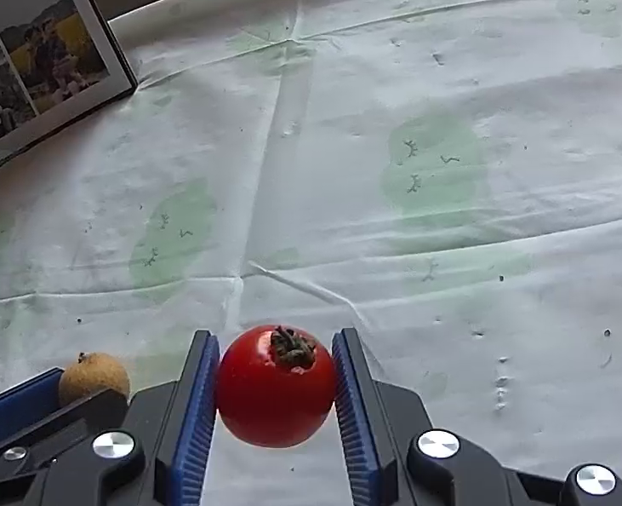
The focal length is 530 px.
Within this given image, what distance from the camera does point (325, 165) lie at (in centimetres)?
24.0

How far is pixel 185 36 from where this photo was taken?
1.301 feet

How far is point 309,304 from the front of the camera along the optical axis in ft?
0.63

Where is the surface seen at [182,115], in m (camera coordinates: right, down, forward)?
(-0.080, -0.086, 0.314)

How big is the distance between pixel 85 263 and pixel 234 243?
8.6 centimetres

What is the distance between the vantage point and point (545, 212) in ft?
0.60

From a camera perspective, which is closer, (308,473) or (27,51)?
(308,473)

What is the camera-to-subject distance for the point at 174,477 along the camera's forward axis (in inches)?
2.91

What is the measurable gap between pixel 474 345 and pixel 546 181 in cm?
7.7

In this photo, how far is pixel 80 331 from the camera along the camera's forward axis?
0.727 ft

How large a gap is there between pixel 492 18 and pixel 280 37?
0.475 ft

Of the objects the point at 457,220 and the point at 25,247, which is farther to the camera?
the point at 25,247

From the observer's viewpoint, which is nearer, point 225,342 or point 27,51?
point 225,342

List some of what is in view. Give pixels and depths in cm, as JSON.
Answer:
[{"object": "tomato", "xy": [275, 398], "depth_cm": 10.8}]

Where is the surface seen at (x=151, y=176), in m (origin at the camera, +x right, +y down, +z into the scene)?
(-0.088, -0.042, 0.281)

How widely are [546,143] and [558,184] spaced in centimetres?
2.5

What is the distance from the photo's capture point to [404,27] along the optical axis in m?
0.30

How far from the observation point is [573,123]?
20.7cm
